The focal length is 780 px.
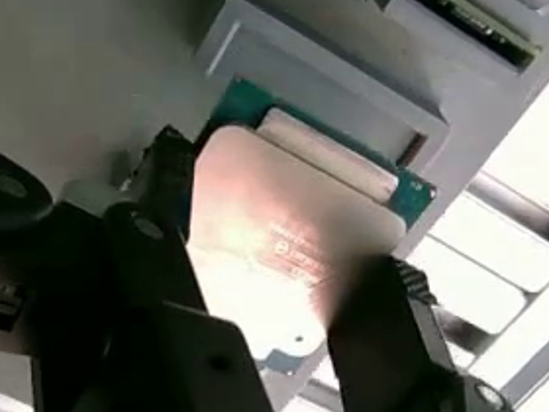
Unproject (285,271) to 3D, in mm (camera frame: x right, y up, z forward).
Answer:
(2, -13, 151)

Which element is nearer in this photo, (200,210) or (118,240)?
(118,240)

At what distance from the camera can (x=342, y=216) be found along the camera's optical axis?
0.147 metres

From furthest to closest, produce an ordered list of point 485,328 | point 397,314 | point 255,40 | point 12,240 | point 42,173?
point 485,328, point 42,173, point 255,40, point 397,314, point 12,240

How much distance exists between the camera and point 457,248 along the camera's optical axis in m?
0.215

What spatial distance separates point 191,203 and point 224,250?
0.067ft

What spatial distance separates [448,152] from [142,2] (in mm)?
79

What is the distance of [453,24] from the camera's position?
6.25 inches

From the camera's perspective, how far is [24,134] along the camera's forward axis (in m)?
0.187

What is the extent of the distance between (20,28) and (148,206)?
0.078 m

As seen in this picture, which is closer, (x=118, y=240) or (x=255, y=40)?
(x=118, y=240)

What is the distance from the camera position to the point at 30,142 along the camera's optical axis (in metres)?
0.188

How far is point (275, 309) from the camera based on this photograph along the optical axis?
154 mm

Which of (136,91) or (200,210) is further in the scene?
(136,91)

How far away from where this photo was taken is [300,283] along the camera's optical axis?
0.152 m

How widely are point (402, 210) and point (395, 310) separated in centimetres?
1.9

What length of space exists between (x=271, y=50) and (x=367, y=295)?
0.184ft

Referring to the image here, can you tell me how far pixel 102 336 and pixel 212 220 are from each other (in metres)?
0.047

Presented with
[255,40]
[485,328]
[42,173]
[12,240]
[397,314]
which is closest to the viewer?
[12,240]

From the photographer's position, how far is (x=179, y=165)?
0.137m

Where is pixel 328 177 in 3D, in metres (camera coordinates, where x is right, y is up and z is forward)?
(0.010, 0.005, 0.143)

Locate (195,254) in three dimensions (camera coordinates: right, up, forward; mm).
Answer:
(-15, -9, 147)

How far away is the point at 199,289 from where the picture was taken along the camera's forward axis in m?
0.101
